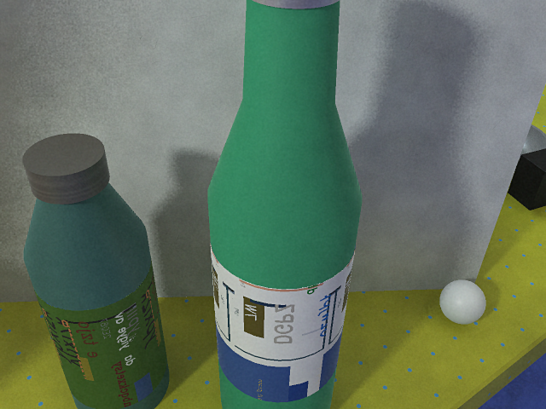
Checking the bottle at x=94, y=277 against the ball at x=462, y=302, the farther from the camera turns out to be the ball.
From the camera, the point at x=74, y=0 is more distant than the point at x=300, y=187 by 51 mm.
From the lens, the point at x=252, y=266 is about 202 mm away.
The image puts the point at x=378, y=98 at a depth of 274 mm.
Along the viewing axis, the point at x=96, y=330 lies beyond the point at x=235, y=195 by 44 mm.
The camera depth at the point at x=415, y=146 is 293 mm.
